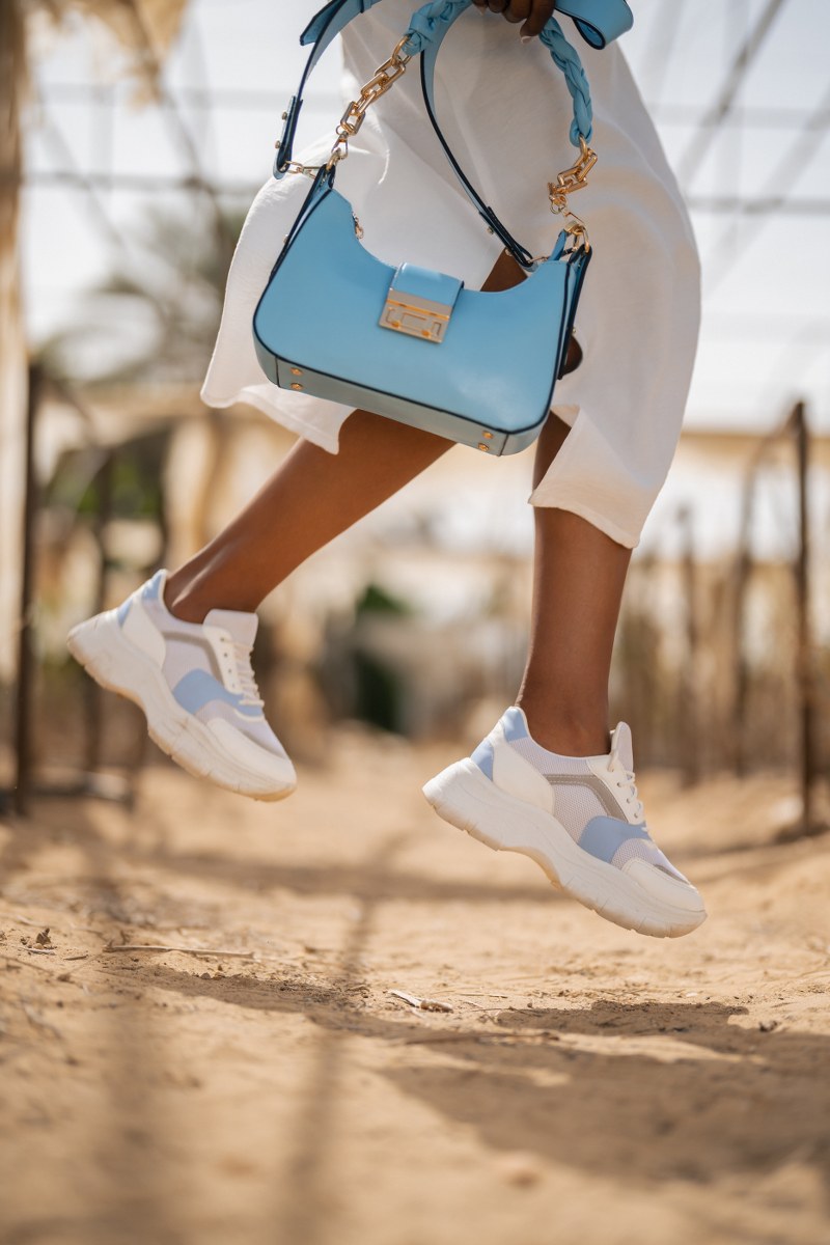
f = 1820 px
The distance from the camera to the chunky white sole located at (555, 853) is 1.57 metres.
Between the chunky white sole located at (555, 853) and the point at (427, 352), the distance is 0.44 metres.
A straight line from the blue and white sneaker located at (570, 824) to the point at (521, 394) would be 0.38 metres long.
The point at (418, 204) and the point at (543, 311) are 0.19 metres apart.
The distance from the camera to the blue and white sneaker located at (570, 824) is 1.58 metres.
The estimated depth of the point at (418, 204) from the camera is 1.62 metres.
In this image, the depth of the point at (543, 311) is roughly 1.51 metres.
